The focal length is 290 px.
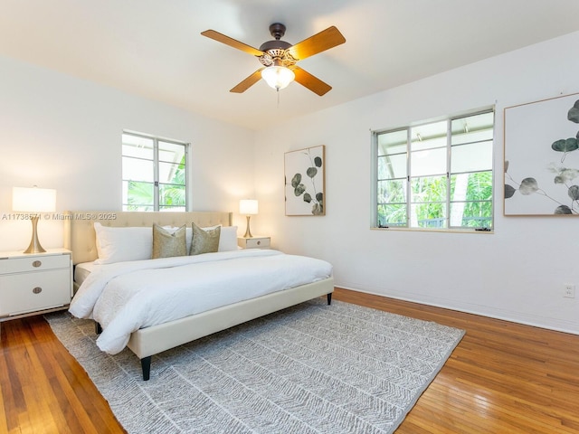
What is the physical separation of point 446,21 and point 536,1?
0.59 metres

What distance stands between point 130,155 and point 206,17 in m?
2.32

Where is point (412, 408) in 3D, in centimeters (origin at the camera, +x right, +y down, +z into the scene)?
(69, 107, 163)

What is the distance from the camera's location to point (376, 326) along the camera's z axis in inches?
108

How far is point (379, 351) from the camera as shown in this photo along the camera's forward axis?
7.43ft

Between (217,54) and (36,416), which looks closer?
(36,416)

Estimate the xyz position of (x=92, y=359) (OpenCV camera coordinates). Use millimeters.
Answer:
(-1439, 1042, 2129)

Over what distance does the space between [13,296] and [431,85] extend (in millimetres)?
4823

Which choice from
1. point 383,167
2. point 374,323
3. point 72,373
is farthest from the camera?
point 383,167

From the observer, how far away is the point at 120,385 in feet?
5.94

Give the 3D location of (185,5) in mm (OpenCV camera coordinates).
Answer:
(-792, -1602, 2207)

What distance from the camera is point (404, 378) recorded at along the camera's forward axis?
1.90m

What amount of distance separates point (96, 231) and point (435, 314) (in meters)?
3.80

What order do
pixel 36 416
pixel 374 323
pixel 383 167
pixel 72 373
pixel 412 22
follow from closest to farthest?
pixel 36 416
pixel 72 373
pixel 412 22
pixel 374 323
pixel 383 167

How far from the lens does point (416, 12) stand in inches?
90.0

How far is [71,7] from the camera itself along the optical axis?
7.29 ft

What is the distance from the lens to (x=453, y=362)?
2115 millimetres

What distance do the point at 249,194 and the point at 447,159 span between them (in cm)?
323

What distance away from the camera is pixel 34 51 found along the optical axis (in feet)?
9.29

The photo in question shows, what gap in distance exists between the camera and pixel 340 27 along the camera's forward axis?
2.46 metres

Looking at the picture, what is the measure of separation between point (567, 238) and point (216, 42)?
143 inches

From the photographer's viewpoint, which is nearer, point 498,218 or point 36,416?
point 36,416

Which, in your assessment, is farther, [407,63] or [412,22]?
[407,63]
